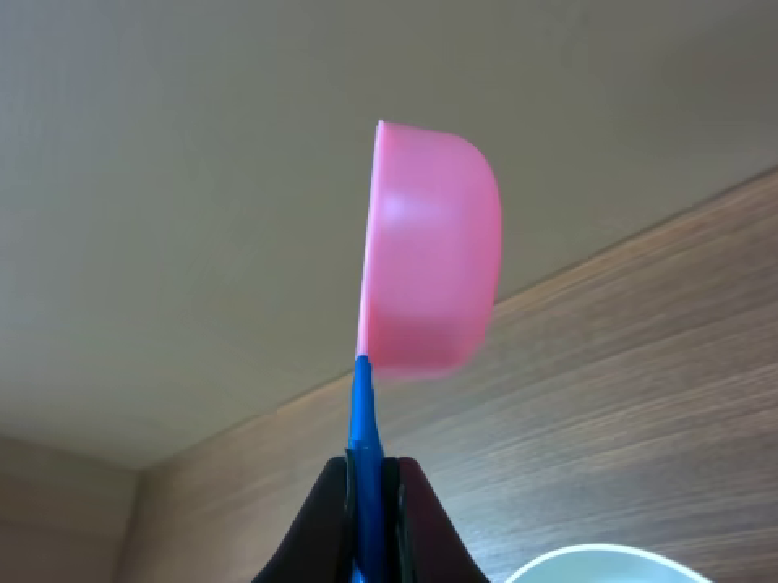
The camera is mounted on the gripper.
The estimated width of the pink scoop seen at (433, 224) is 3.3 centimeters.
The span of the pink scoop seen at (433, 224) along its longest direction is 6.4 centimeters.
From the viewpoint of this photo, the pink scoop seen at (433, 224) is 12.9 centimeters away.
